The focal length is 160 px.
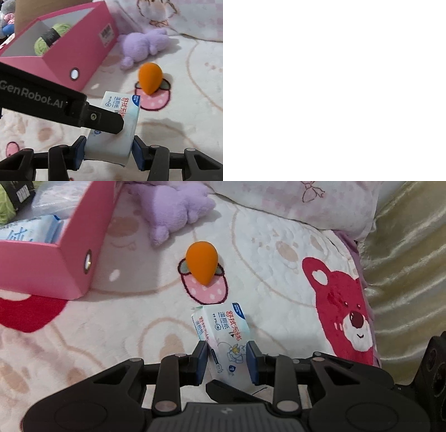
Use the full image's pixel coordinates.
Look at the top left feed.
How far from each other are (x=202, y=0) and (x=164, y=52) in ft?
0.47

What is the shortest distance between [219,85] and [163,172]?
214 mm

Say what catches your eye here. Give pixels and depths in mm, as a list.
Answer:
- pink box (86, 43): 310 mm

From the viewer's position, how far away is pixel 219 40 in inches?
10.61

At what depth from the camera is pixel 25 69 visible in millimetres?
315

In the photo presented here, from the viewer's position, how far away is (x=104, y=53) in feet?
1.19

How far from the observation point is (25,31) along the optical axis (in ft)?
1.49

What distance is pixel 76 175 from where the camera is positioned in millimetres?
190

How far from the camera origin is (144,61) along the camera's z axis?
308 millimetres

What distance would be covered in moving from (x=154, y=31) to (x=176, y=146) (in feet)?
0.74

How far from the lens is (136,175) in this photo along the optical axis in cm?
17.2

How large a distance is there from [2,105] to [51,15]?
47.3cm

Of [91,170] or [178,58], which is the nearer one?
[91,170]

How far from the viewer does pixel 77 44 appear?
29.0 cm

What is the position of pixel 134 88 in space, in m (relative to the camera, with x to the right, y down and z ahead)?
(0.038, -0.004, 0.276)

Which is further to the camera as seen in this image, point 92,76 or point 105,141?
point 92,76

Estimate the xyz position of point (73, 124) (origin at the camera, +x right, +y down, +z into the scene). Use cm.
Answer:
(-2.1, 1.8, 8.6)

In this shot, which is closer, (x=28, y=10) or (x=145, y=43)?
(x=145, y=43)
